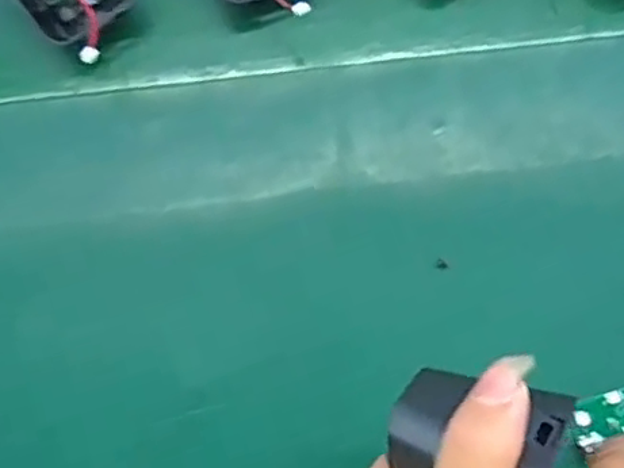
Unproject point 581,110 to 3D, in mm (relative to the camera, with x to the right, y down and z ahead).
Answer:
(106, -49, 302)

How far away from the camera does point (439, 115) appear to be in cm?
29.4

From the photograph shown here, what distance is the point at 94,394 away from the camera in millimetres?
469

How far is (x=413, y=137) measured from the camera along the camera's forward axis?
0.293m

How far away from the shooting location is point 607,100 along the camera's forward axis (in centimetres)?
30.2

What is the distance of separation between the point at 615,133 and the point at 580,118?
1.4 cm

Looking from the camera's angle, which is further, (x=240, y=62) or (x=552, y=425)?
(x=240, y=62)

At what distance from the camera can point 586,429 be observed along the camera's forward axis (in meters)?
0.280

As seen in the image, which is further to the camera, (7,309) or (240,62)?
(7,309)

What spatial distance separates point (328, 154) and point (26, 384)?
26.1 cm

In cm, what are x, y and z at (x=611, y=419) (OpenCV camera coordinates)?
(10.8, 6.7, 28.2)

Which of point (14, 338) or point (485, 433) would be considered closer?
point (485, 433)

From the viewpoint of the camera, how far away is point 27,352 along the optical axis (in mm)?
450

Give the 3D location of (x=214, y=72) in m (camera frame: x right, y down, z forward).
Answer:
(-0.040, -0.066, 0.308)

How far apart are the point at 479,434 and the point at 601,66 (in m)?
0.187

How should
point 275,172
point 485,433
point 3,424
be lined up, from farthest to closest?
point 3,424
point 275,172
point 485,433

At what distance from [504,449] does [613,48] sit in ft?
0.641

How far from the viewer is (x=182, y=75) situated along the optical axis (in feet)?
1.007

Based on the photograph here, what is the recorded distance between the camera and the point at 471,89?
0.975 feet

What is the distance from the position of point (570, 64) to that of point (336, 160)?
0.103 metres

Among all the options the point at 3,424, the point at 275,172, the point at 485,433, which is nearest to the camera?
the point at 485,433

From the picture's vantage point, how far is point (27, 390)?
450 mm

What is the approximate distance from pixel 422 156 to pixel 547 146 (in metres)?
0.049
